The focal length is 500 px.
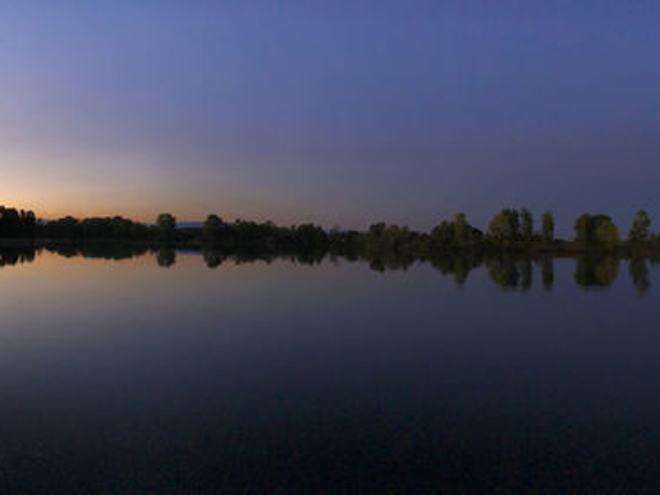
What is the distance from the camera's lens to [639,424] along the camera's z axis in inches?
443

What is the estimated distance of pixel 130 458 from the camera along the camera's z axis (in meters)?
8.62

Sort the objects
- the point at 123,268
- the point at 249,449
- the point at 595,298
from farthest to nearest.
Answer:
the point at 123,268 → the point at 595,298 → the point at 249,449

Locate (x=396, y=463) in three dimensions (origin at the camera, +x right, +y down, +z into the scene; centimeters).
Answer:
(114, 382, 889)

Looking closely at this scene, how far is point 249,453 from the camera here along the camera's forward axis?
908 centimetres

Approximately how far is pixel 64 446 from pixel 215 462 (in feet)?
9.60

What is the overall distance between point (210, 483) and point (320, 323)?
14.9m

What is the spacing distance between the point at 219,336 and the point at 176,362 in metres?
4.23

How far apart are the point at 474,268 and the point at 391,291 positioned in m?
34.3

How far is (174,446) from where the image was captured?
922 centimetres

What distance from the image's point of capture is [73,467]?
322 inches

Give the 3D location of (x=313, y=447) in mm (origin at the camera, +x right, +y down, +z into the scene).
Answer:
(-346, 3793, 9425)

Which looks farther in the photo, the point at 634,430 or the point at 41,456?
the point at 634,430

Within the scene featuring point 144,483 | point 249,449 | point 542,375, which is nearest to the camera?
point 144,483

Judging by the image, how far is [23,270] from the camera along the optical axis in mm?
47481

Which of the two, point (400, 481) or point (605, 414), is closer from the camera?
point (400, 481)

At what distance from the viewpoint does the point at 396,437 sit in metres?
10.0

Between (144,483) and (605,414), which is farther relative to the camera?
(605,414)

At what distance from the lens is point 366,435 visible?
10075 mm

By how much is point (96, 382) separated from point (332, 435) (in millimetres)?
6931

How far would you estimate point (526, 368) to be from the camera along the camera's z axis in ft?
51.6

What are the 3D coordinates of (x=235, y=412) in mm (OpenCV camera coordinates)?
(-2176, 3739, 11166)

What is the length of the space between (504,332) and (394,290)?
17.0m
